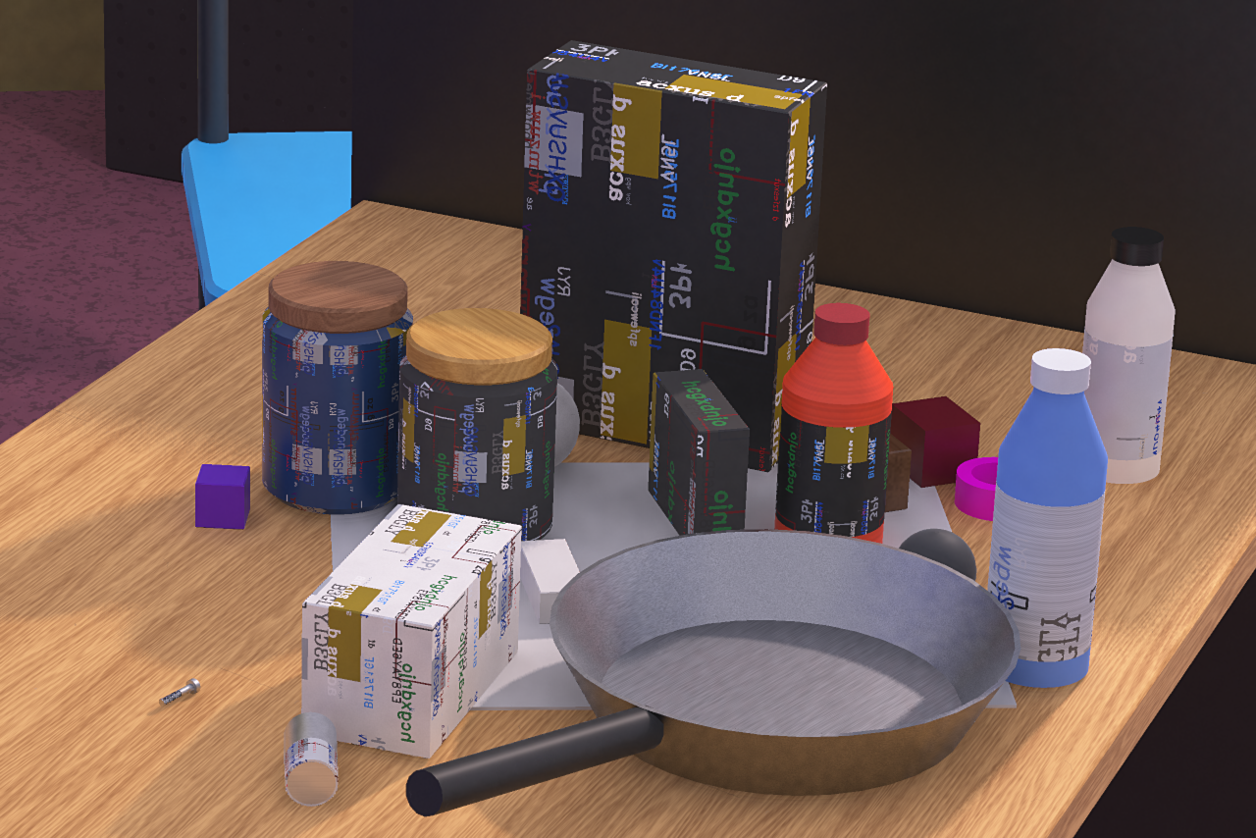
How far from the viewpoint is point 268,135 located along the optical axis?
3.688 m

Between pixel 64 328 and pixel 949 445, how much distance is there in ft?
7.523

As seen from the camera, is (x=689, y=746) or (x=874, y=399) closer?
(x=689, y=746)

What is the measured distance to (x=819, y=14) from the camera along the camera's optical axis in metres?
2.564

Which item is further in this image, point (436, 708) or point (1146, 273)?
point (1146, 273)

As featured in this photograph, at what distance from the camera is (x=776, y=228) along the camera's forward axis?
2.278 metres

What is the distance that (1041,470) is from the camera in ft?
6.717

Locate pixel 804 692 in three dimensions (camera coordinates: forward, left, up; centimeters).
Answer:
(206.9, -9.1, -14.1)

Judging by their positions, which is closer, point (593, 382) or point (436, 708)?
point (436, 708)

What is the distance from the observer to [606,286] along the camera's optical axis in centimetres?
233.4

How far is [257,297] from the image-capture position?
8.419 ft

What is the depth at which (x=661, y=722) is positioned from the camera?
6.419ft

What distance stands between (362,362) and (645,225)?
198 mm

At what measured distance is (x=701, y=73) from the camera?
2309 millimetres

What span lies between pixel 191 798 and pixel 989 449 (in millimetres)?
629

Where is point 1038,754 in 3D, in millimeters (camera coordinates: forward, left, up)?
(2029, -207, -169)

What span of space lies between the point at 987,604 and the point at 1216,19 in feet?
1.758
